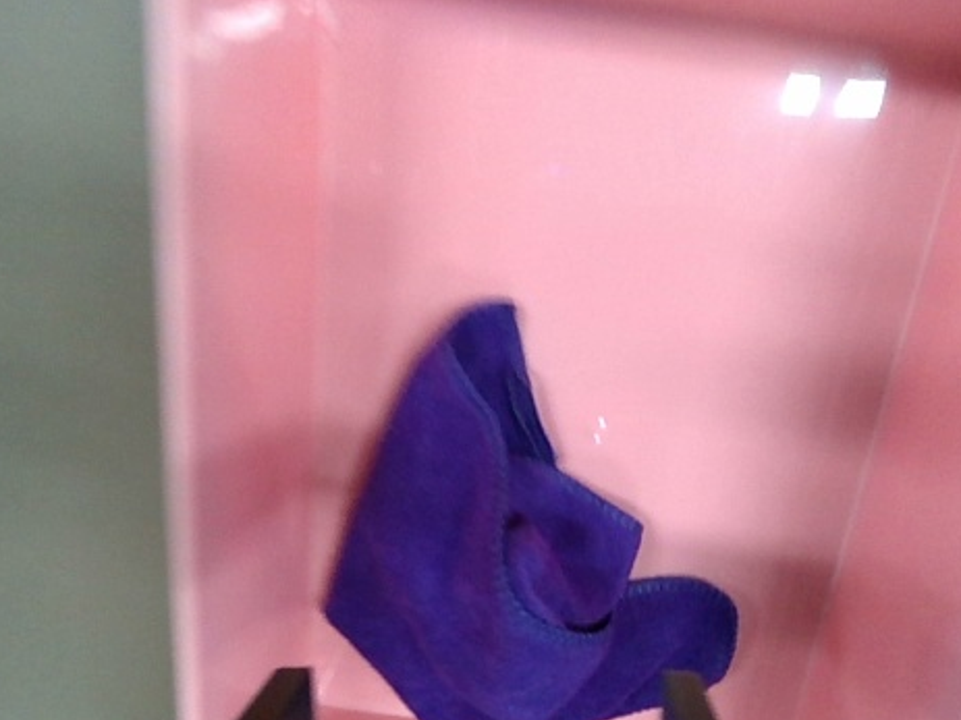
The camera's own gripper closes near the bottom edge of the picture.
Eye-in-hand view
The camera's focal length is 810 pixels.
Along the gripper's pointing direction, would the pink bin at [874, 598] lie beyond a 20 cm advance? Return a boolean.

False

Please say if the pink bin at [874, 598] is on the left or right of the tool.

right

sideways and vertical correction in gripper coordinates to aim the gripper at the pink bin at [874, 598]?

Right by 13.7 cm, down by 2.7 cm

